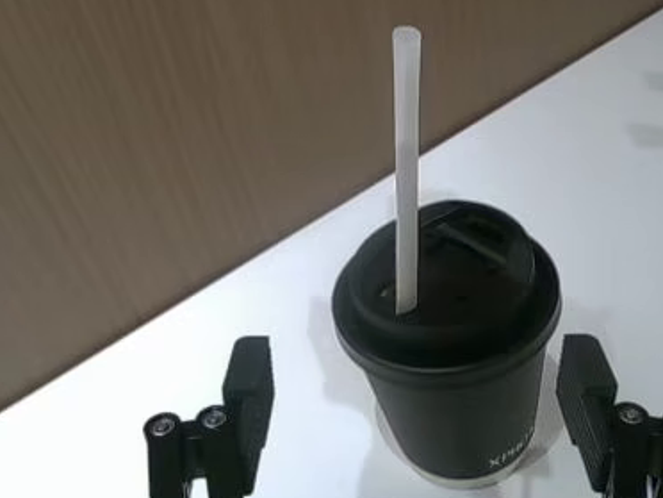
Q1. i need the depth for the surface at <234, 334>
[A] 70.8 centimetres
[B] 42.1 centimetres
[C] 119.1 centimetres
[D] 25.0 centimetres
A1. B

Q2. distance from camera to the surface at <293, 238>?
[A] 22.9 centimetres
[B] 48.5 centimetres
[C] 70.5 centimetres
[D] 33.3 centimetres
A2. B

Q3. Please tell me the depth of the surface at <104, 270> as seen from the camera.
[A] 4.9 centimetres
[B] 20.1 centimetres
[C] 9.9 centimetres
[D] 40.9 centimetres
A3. D

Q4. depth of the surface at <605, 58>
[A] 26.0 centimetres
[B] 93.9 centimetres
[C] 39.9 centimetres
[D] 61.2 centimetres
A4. D

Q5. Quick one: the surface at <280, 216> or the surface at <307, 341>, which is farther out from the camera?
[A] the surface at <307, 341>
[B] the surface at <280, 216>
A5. B

